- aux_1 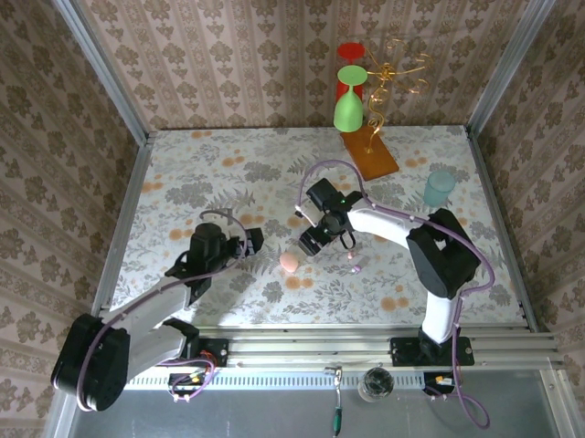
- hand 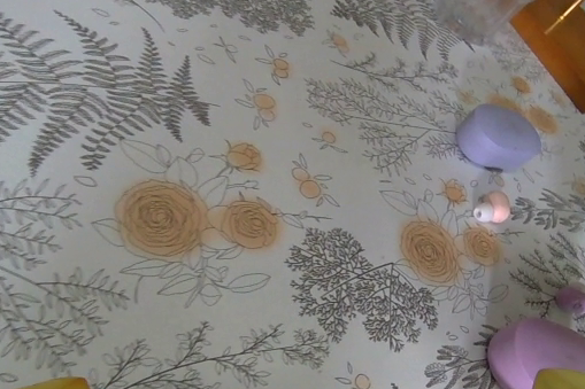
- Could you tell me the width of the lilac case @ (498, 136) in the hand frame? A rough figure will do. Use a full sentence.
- To fit around the lilac case @ (498, 136) in the hand frame, the fingers should spread 5 centimetres.
